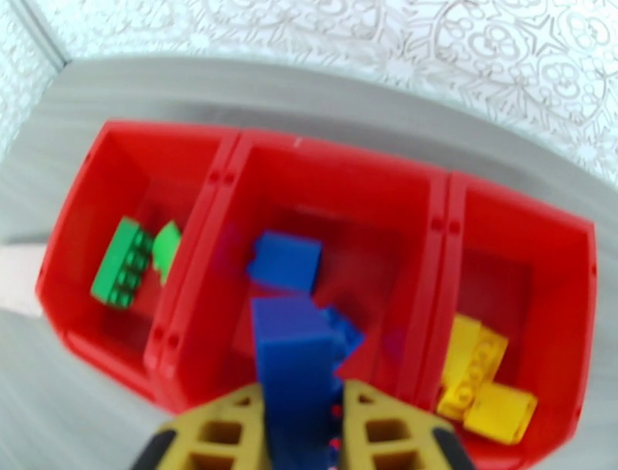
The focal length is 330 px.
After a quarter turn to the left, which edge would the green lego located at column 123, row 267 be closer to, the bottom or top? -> bottom
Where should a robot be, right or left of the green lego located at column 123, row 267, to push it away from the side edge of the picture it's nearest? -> left
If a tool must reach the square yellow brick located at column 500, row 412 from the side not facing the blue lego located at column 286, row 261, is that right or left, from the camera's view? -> right
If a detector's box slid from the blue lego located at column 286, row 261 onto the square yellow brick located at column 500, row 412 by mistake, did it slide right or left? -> right
